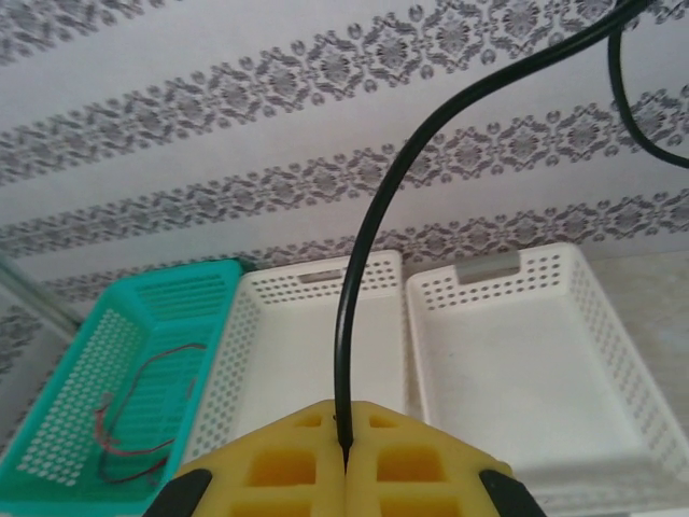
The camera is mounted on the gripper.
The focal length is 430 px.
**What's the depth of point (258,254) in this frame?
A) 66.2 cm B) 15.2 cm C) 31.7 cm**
A

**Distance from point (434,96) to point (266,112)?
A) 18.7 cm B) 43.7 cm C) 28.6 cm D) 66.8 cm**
A

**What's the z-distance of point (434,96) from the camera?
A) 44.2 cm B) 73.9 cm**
A

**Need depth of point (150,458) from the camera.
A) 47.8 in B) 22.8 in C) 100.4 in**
B

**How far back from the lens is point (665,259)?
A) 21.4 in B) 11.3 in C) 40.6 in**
A

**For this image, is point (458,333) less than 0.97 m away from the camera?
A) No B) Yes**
B

